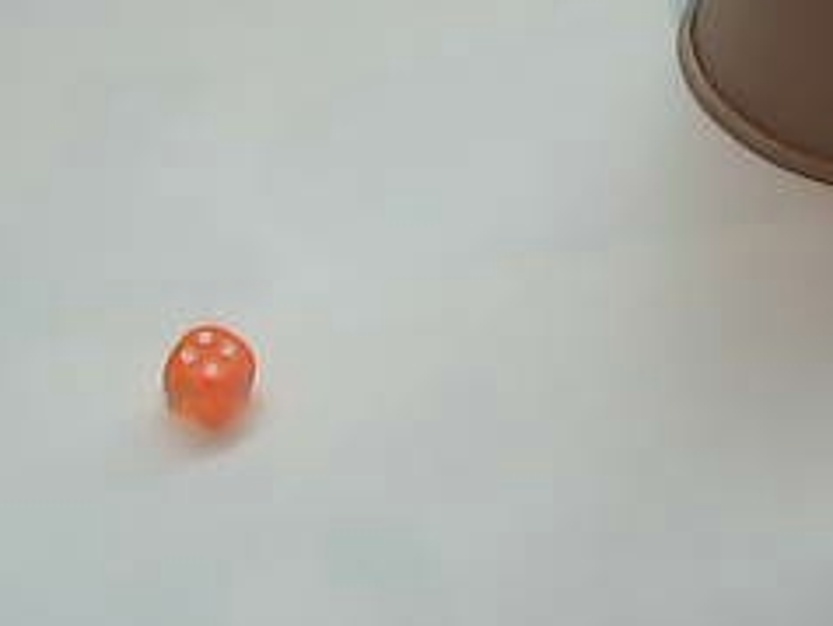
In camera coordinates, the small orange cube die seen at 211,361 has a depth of 25.8 cm.
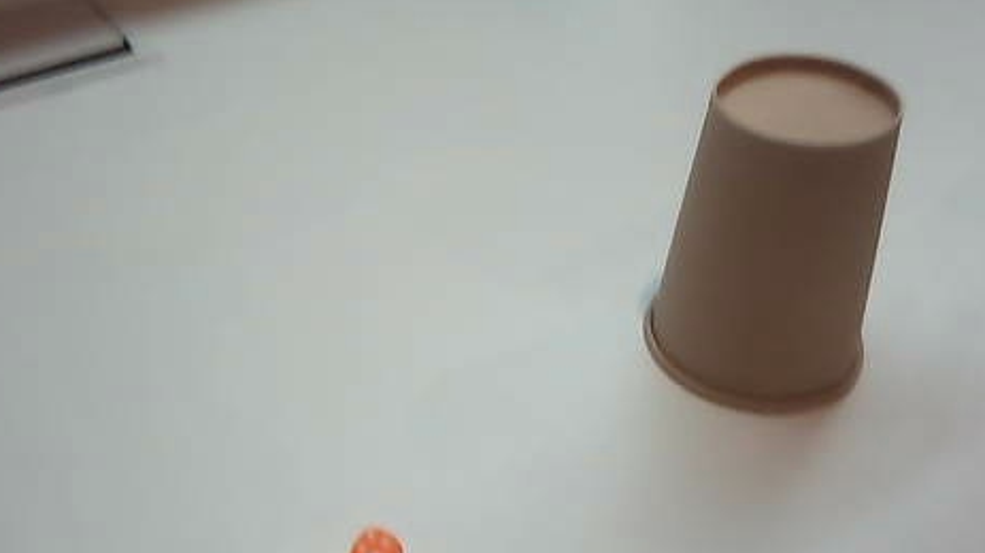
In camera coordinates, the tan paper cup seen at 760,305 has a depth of 29.2 cm.
